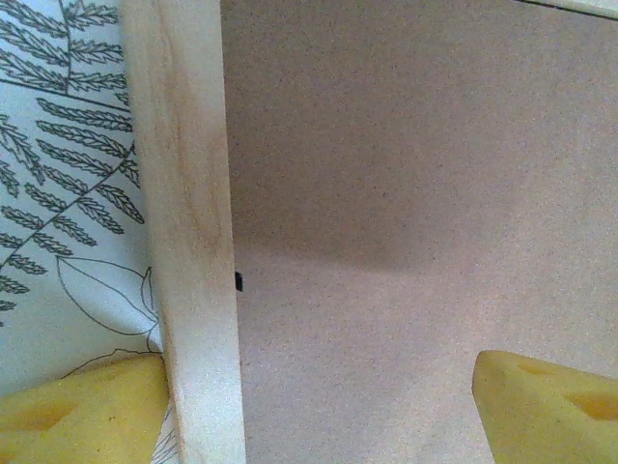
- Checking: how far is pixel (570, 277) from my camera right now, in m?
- approx. 0.164 m
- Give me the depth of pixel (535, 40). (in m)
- approx. 0.116 m
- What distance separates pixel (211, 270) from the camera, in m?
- approx. 0.085 m
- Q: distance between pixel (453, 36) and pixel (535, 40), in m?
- approx. 0.032 m
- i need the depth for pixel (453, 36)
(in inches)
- approx. 4.1 in
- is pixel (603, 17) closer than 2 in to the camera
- no
